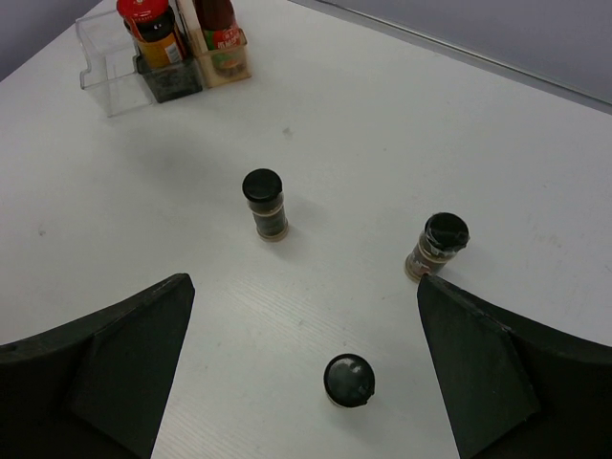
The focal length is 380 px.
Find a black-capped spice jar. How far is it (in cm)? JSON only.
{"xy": [262, 185], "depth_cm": 38.2}
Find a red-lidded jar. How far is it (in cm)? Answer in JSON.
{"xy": [149, 21], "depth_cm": 47.2}
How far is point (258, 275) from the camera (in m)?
0.449
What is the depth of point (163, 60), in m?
0.523
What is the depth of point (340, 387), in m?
0.294
